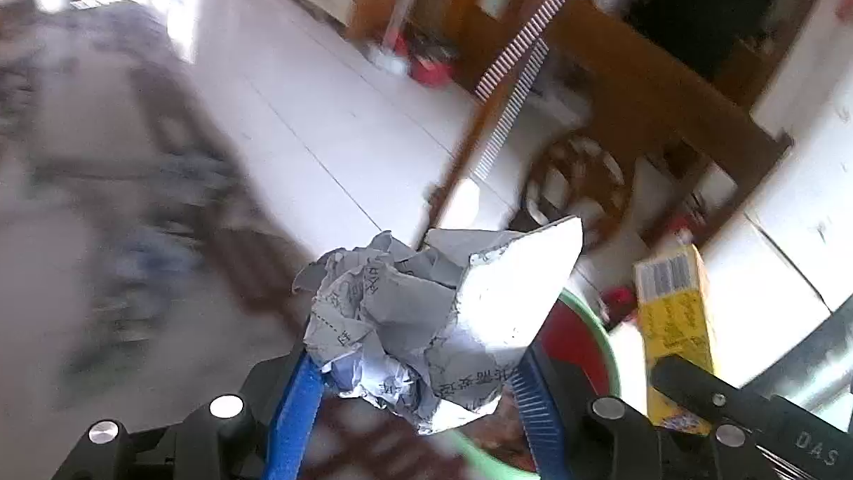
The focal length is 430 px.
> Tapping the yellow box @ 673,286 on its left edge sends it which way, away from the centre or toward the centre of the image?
away from the centre
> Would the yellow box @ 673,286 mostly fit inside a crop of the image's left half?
no
